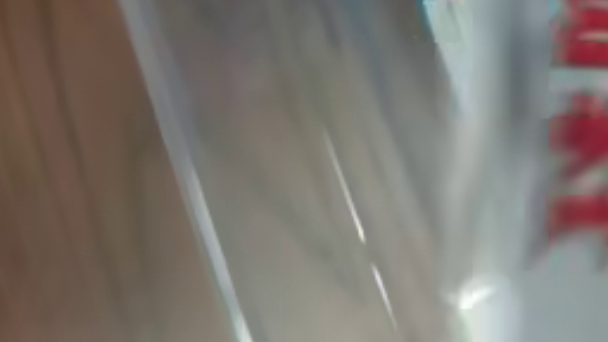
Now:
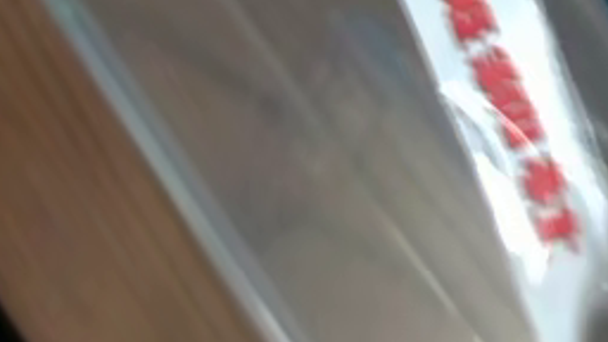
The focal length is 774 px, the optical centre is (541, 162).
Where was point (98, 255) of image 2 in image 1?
out of view
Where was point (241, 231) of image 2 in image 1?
[127, 116]
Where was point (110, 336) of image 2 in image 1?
out of view
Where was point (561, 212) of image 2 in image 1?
moved
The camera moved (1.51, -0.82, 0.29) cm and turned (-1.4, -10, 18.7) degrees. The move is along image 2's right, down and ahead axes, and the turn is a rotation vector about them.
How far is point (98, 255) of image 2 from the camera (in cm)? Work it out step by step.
Same point in image 1: out of view, so can't triangulate
Depth by eye ≈ 30.4 cm
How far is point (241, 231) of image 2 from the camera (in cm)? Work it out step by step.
Same point in image 1: (127, 116)
Lens distortion: small
Without the rotation = (127, 116) rotated by (1.4, 10, -18.7) degrees = (289, 206)
Disparity in x = 289 - 241 = 48 px
Pixels from centre = 289 - 541 = -252 px
Depth = (focal length * move right - pixels from centre * move ahead) / disparity = (774 * 1.51 - (-252) * 0.29) / 48 = (1168.74 - (-73.08)) / 48 = 1241.82 / 48 = 25.9 cm
